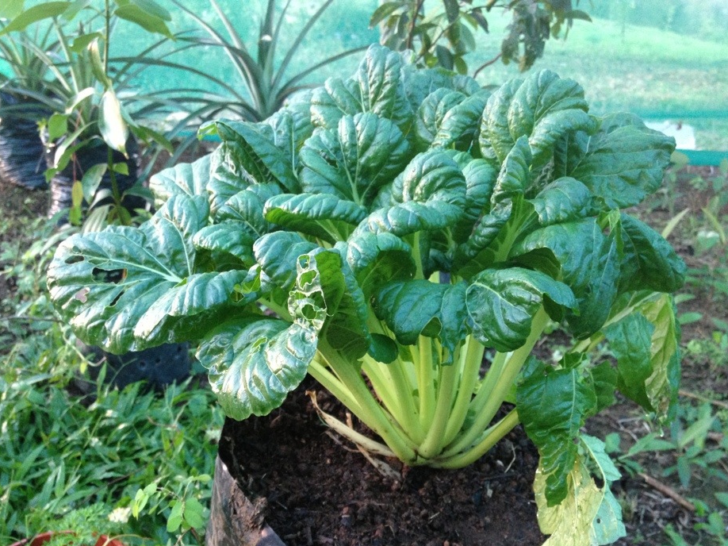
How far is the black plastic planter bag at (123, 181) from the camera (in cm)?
253.5
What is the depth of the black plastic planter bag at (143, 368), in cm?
215.8
